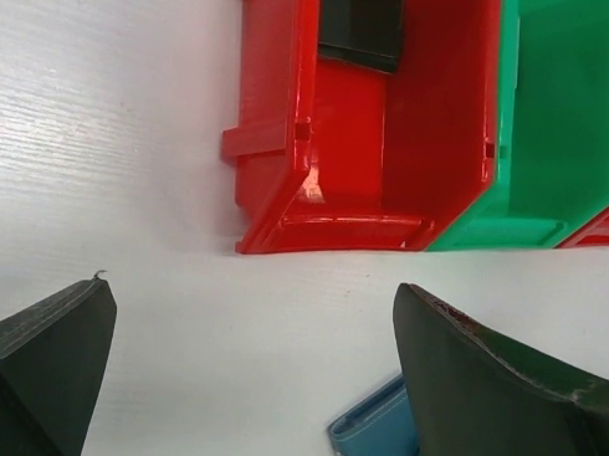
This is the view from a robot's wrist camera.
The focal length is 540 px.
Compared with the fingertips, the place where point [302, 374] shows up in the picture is lower.
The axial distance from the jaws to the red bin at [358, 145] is 0.166 m.
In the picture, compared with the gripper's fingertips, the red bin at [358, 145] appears higher.
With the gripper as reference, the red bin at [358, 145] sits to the right.
